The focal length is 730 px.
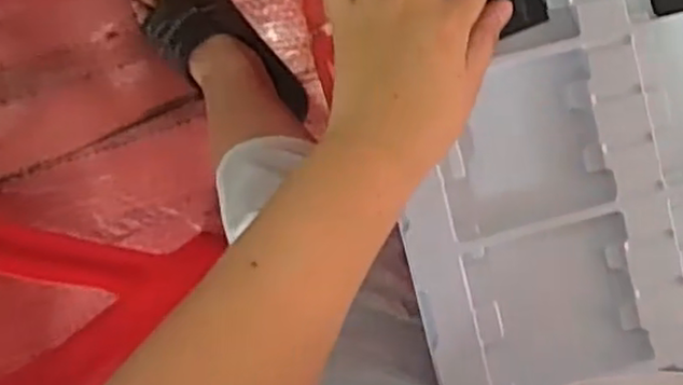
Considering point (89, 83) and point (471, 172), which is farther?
point (89, 83)

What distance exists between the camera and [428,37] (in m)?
0.351

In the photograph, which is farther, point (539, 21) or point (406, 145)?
point (539, 21)

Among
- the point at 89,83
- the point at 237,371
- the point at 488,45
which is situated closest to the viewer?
the point at 237,371

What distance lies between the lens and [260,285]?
1.073 feet

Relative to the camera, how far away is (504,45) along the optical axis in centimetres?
41.7

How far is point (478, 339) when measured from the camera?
432mm

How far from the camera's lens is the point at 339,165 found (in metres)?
0.352

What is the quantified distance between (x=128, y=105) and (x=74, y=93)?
61 mm

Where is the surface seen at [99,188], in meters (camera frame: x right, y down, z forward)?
(-0.285, -0.010, 0.983)

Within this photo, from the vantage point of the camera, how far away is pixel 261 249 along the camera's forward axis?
1.111 feet

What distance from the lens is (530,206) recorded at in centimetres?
42.6

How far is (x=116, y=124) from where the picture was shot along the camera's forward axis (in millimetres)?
998

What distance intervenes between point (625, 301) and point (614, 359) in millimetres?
37

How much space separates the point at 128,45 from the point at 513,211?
2.250ft

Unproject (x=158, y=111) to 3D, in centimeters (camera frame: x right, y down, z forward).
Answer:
(-22.5, -10.8, 100.4)

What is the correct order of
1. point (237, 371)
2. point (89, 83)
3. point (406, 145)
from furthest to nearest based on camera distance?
point (89, 83), point (406, 145), point (237, 371)

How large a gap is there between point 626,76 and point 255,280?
0.237 meters

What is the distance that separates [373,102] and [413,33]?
3.9cm

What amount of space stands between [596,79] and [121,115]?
72.7 centimetres

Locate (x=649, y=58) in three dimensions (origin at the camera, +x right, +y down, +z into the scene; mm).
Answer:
(181, -78, 402)

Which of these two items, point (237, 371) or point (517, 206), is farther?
point (517, 206)

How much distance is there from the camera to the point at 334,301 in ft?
1.125
